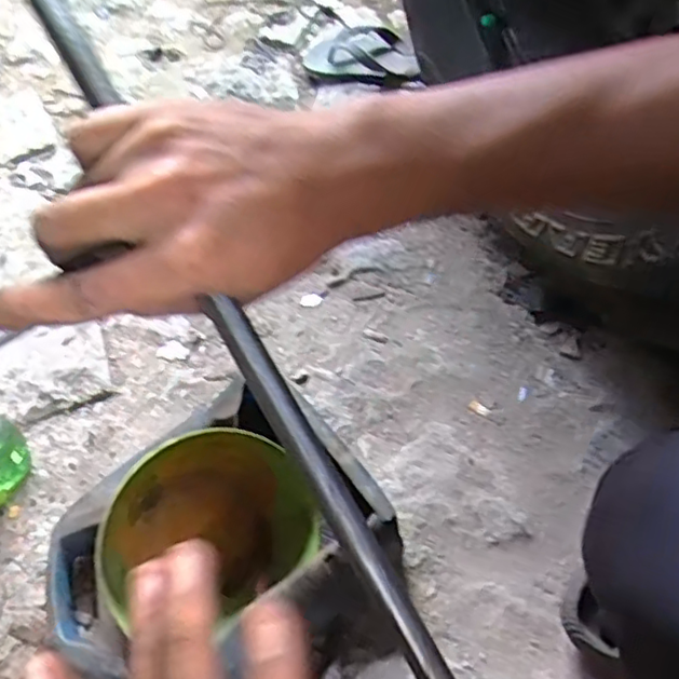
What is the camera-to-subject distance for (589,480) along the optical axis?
0.69 metres

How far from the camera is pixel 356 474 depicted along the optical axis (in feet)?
1.99

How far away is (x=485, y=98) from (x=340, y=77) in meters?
0.87

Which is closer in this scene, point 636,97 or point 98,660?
point 636,97

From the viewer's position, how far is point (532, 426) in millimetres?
728

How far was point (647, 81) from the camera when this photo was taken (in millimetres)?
284

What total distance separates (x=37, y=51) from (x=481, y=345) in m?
0.93

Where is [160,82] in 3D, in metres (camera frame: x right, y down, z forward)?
(-0.303, -0.434, 1.128)

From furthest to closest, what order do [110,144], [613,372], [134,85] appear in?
[134,85]
[613,372]
[110,144]

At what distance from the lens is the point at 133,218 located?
236 millimetres

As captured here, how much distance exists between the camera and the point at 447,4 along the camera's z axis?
774mm

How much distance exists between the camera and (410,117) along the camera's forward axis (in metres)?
0.27

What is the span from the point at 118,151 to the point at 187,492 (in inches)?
17.54

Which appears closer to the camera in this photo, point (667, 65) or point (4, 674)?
point (667, 65)

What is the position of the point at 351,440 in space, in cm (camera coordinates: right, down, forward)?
(1.3, 11.1, 74.2)

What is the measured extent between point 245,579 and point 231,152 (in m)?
0.50

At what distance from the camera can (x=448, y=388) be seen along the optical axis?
764 mm

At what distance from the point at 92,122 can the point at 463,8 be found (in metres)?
0.64

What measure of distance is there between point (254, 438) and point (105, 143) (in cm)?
40.2

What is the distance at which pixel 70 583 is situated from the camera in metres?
0.64

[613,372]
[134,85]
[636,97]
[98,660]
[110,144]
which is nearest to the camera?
[110,144]

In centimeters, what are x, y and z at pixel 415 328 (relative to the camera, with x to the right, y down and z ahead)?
(9.2, -1.3, 82.5)

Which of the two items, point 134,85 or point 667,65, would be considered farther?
point 134,85
